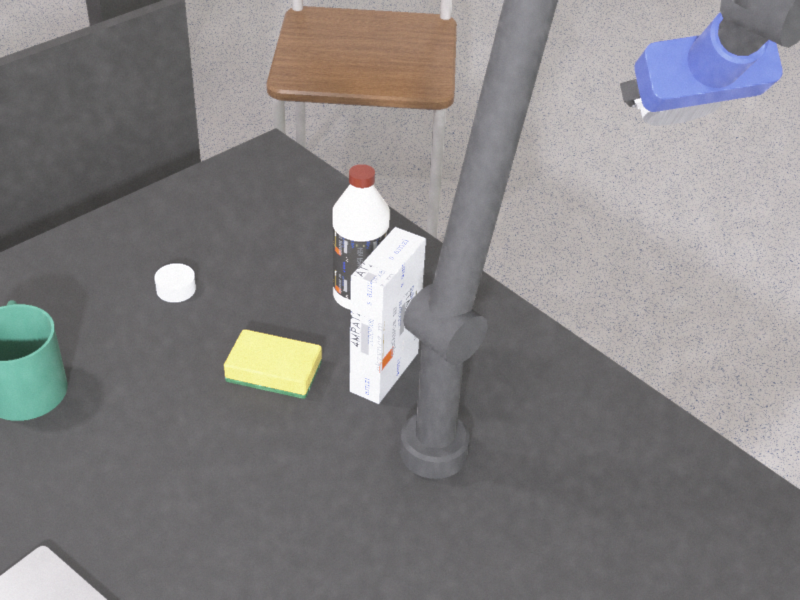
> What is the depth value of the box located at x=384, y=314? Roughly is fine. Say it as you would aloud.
one hundred nineteen centimetres
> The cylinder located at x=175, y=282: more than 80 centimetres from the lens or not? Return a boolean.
true
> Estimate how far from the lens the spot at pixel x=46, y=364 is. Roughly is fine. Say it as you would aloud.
one hundred twenty-one centimetres
